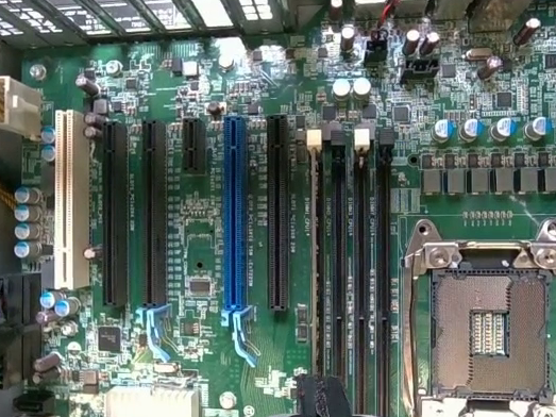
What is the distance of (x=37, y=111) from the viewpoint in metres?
0.215

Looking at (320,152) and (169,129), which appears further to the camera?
(169,129)

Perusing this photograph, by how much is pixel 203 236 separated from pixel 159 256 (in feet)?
0.077

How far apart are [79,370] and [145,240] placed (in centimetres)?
7.7

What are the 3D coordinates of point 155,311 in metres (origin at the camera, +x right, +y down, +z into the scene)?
(-0.057, 0.048, 0.193)

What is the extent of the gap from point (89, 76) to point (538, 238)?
0.755 ft

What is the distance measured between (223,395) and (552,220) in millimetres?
172

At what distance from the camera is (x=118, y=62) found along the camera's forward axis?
217mm

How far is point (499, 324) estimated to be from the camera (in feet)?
0.600

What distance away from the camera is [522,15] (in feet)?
0.626

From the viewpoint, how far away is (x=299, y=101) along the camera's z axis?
0.204 metres

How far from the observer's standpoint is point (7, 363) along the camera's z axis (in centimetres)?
19.1

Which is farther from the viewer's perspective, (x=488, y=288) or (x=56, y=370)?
(x=56, y=370)

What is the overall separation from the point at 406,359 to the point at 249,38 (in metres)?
0.170

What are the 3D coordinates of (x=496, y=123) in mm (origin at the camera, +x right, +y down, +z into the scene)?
(97, -37, 184)

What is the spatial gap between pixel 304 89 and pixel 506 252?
12.0 cm

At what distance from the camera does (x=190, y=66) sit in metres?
0.211

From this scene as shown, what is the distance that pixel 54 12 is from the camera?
0.629 ft

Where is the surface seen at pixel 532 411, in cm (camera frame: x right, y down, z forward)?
(11.3, 9.0, 17.7)

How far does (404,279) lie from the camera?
190 millimetres
